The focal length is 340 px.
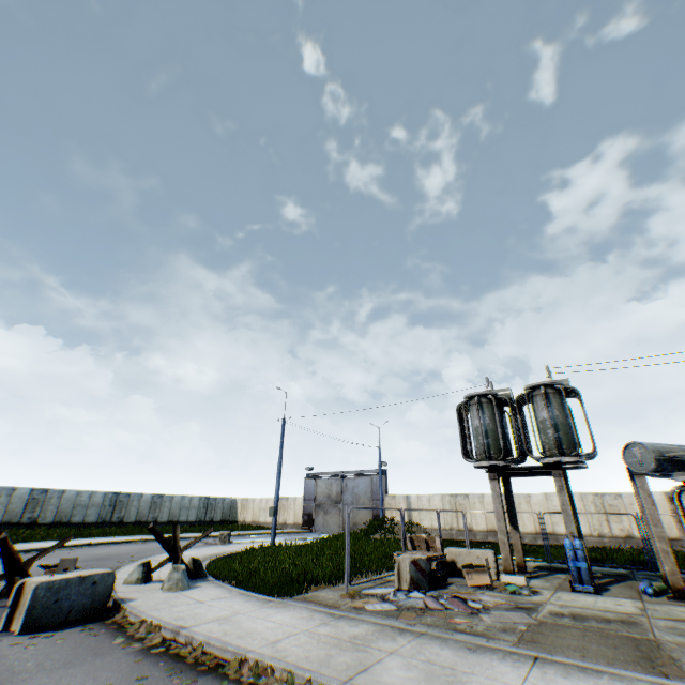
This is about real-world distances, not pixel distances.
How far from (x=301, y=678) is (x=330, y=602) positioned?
4149mm

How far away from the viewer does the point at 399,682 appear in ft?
15.1

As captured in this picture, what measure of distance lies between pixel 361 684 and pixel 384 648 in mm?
1442

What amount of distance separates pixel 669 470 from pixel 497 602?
5664mm

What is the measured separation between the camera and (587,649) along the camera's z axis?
589 centimetres

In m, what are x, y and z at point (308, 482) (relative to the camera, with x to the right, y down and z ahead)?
(-4.08, 16.91, 41.47)

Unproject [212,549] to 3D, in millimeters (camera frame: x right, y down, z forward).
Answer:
(-7184, 11442, 18922)

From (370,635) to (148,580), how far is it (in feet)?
25.7

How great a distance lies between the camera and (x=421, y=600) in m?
8.87

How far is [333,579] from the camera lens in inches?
448

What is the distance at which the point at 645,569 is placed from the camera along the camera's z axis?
14.6 meters

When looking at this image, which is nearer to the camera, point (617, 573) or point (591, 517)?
point (617, 573)

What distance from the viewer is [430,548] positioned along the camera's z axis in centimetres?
1235

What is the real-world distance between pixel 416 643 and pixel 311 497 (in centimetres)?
3713

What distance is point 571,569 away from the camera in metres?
10.3

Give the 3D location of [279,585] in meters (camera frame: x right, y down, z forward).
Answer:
(-1.93, 7.49, 10.54)

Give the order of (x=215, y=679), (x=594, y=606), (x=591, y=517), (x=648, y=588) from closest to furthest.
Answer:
(x=215, y=679) < (x=594, y=606) < (x=648, y=588) < (x=591, y=517)

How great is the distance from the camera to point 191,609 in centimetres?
772

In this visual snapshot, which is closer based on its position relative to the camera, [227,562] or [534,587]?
[534,587]

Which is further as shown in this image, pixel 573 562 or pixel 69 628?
pixel 573 562

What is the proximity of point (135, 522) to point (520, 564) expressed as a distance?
127ft

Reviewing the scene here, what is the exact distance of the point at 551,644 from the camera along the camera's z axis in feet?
19.9

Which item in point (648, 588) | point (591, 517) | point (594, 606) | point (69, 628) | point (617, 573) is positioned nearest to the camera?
point (69, 628)
